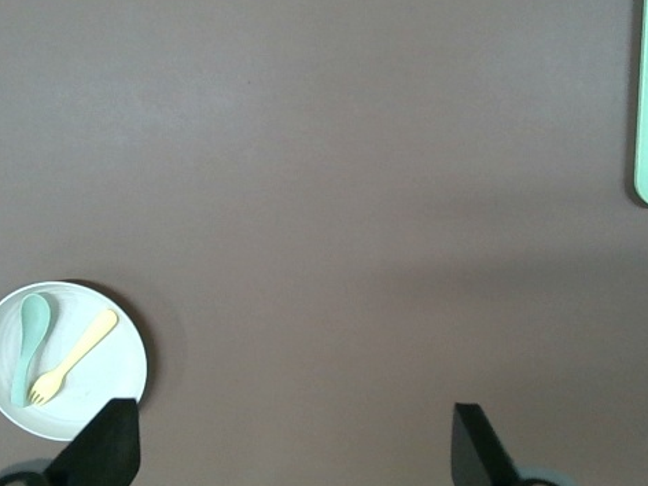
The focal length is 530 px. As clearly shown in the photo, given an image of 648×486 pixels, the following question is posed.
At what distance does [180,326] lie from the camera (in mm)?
640

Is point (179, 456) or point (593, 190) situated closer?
point (593, 190)

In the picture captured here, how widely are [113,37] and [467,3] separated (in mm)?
387

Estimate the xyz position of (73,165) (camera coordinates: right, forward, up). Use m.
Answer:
(-0.285, 0.603, 0.088)

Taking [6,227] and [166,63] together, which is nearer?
[166,63]

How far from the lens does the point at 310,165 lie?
1.972ft

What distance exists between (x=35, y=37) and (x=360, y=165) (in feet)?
1.257

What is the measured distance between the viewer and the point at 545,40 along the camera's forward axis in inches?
22.51

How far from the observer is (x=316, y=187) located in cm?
60.5

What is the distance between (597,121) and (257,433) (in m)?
0.545

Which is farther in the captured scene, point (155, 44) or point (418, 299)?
point (418, 299)

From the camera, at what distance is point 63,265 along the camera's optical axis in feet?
2.060

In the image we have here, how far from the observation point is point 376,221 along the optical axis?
61.2 centimetres

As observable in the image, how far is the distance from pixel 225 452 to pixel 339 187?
1.185ft

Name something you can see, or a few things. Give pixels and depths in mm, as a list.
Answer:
- plate [94, 376]: 653 mm
- fork [73, 356]: 644 mm

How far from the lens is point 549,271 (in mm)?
621

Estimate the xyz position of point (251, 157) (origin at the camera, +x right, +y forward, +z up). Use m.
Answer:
(-0.081, 0.599, 0.097)

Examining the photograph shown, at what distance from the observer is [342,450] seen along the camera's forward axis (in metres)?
0.669
